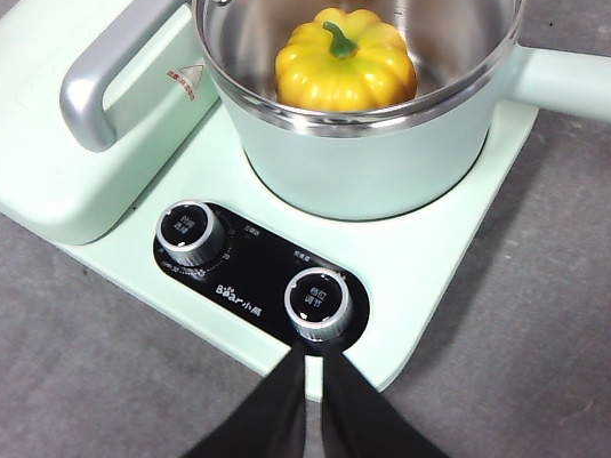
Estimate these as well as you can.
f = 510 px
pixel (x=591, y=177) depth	0.35 m.
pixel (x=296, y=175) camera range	0.27 m.
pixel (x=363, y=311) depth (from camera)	0.27 m.
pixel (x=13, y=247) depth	0.39 m.
